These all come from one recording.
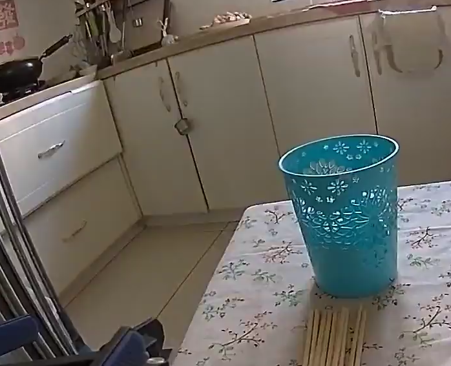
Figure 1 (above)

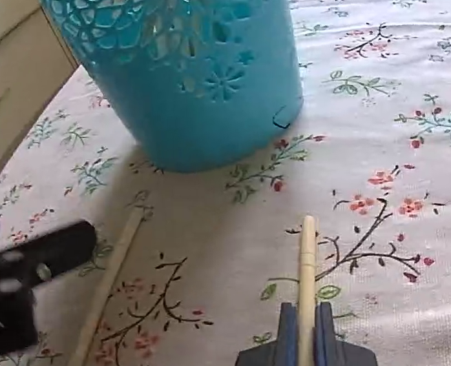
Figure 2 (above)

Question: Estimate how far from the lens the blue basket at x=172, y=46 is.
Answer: 15 centimetres

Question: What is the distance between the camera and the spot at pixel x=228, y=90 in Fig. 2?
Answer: 17 centimetres

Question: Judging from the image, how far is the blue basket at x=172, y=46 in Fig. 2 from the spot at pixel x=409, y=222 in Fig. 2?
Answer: 12 centimetres

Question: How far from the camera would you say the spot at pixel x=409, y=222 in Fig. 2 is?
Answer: 14 centimetres

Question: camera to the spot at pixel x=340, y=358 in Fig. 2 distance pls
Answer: 9 centimetres

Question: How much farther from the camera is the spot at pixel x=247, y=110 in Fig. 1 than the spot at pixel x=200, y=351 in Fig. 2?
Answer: 133 centimetres

